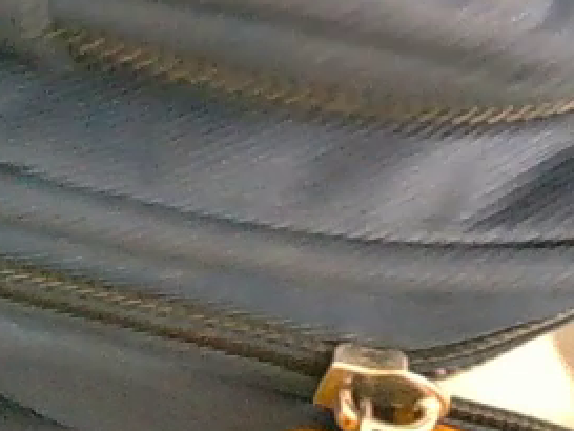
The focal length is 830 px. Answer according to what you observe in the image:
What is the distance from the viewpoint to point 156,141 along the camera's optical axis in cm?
8.0

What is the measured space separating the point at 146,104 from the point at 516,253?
0.038 metres

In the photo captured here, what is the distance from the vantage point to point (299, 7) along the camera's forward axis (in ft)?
0.216

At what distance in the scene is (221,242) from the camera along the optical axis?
81 millimetres

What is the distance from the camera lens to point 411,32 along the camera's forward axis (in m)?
0.066

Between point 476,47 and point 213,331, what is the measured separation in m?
0.042

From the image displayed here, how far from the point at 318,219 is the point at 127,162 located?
0.064 ft

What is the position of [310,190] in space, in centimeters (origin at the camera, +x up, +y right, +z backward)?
(0.2, 0.2, -7.9)

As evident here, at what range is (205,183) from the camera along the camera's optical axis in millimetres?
81

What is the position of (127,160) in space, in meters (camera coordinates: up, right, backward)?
(0.005, -0.015, -0.081)

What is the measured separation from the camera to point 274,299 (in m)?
0.087

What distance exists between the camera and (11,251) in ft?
0.293

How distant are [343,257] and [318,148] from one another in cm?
1.1

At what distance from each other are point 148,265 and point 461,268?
1.26 inches

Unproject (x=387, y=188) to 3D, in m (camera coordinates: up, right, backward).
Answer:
(0.003, 0.010, -0.078)

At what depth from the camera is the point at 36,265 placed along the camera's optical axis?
0.297 ft

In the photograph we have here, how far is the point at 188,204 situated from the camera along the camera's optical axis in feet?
0.268

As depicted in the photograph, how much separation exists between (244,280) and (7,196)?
25 mm
